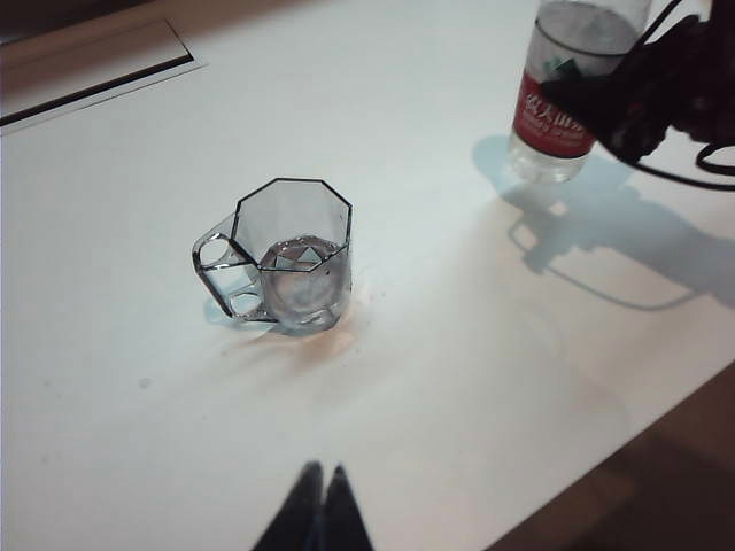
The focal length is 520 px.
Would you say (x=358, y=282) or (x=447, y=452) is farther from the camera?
(x=358, y=282)

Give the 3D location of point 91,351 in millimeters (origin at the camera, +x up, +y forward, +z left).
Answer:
(-57, 402, 219)

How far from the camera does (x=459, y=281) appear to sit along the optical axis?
1.441 ft

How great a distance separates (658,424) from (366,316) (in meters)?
0.227

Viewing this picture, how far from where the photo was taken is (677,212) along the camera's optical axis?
48.1cm

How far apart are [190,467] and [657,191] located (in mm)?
466

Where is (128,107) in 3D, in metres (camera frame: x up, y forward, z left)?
(0.178, 0.550, 0.261)

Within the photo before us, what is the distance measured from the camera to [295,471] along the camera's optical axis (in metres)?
0.357

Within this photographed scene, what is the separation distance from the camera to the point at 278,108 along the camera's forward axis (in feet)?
1.811

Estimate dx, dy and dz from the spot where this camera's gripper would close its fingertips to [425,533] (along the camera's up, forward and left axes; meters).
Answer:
(-0.127, 0.242, -0.040)

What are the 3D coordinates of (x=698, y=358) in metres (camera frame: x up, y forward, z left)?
(-0.063, 0.404, -0.248)

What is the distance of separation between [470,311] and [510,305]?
3.4 cm

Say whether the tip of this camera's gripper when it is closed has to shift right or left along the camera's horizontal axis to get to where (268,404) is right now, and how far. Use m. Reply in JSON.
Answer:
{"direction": "left", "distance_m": 0.070}

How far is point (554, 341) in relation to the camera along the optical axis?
410 millimetres

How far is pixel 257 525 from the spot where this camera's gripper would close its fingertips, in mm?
281

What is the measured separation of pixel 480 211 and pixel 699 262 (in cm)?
19.1

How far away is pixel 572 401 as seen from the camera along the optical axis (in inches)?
15.15

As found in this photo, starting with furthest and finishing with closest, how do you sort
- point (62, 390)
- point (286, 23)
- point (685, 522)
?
point (286, 23) > point (62, 390) > point (685, 522)

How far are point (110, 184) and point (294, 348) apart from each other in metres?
0.250

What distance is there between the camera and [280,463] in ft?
1.179

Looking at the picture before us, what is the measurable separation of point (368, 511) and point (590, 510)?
0.146 m

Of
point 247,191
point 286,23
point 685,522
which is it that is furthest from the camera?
point 286,23

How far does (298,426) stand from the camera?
37.3 centimetres

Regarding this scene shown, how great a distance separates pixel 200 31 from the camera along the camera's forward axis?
0.622 meters

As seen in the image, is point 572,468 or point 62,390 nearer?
point 572,468

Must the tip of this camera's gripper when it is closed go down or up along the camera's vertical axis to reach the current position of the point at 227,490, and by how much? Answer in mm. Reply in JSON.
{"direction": "down", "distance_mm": 105}
